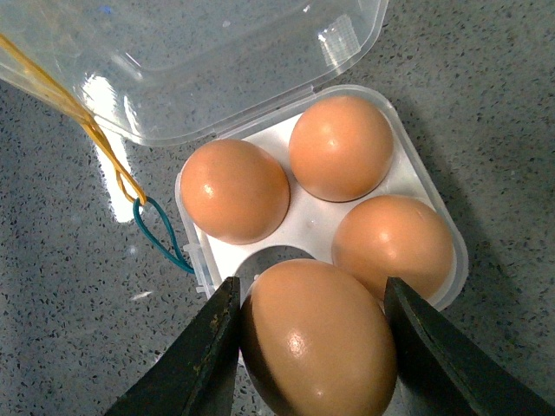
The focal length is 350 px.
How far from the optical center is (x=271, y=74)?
0.214 metres

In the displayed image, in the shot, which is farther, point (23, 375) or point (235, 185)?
point (23, 375)

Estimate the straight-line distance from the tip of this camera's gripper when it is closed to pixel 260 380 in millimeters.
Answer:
27

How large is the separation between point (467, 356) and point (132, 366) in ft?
0.567

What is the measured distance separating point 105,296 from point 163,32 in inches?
7.10

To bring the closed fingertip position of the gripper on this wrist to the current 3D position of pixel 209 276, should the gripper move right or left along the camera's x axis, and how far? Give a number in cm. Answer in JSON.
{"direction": "left", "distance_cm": 3.8}

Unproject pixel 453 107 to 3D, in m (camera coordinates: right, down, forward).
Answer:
(0.096, -0.058, 0.187)

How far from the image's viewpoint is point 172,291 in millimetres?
190

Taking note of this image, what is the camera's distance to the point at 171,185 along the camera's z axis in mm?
206

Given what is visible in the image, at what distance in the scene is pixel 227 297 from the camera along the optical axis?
0.087 metres

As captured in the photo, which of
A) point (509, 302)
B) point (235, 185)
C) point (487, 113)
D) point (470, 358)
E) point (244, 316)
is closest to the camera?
point (470, 358)

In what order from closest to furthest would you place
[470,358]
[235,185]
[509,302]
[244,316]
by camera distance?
[470,358] → [244,316] → [235,185] → [509,302]

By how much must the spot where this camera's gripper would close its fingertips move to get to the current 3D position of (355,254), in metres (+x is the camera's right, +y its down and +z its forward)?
(0.021, -0.007, 0.026)

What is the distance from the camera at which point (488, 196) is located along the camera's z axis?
173mm

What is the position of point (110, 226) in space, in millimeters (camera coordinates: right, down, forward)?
(-100, 9, 206)

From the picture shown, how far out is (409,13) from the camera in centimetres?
20.8

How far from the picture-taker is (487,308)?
6.36 inches

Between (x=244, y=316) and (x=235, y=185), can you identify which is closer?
(x=244, y=316)

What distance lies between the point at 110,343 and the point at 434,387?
0.176m

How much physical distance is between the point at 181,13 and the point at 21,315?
22.2cm

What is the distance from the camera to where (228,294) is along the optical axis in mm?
89

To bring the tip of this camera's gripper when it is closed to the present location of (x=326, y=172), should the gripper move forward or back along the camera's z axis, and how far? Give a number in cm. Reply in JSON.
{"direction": "forward", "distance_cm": 3.7}

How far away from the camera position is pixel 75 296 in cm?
20.0

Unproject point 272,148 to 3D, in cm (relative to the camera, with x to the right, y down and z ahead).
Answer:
(-0.2, -3.0, 16.5)

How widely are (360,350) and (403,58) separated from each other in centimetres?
18.1

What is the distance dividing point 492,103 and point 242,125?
135mm

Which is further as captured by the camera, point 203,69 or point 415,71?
point 203,69
